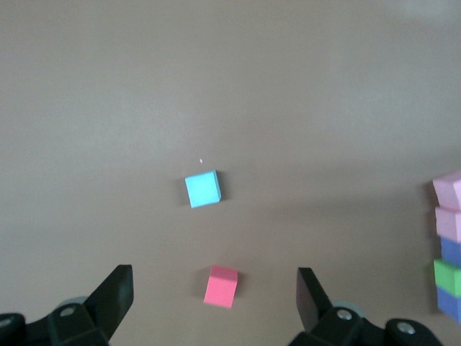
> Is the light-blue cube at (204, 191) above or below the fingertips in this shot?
above
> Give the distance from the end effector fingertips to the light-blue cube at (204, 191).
0.407 m
